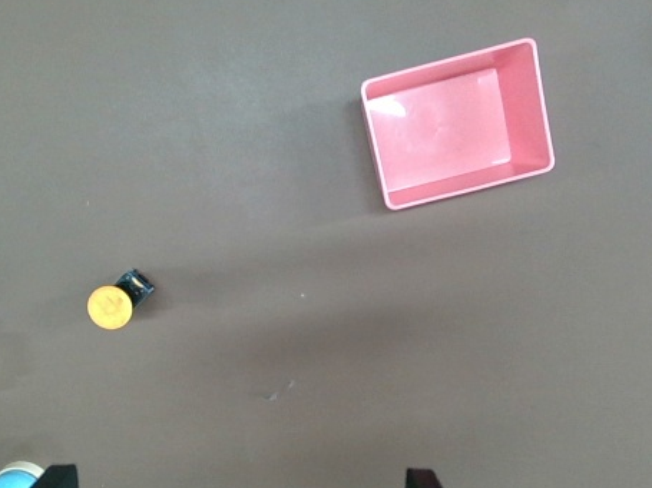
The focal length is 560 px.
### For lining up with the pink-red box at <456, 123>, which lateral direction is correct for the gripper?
Right.

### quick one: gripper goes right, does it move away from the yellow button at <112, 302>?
Yes.

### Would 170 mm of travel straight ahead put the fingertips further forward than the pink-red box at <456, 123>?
No.

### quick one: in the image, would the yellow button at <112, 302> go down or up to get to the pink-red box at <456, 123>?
Up.

